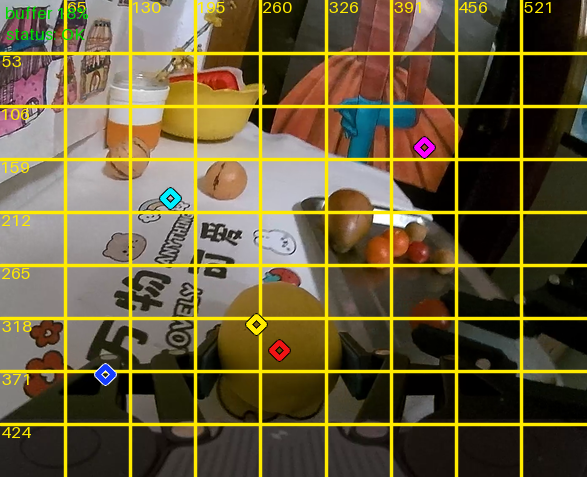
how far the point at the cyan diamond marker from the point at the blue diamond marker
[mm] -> 252 mm or so.
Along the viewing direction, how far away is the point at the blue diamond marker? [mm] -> It's 77 mm away.
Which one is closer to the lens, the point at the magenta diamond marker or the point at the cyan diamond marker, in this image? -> The point at the cyan diamond marker is the nearer one.
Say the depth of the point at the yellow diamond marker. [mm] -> Roughly 121 mm.
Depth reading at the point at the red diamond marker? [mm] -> That's 115 mm.
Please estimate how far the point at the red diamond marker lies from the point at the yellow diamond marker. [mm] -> Estimated: 14 mm.
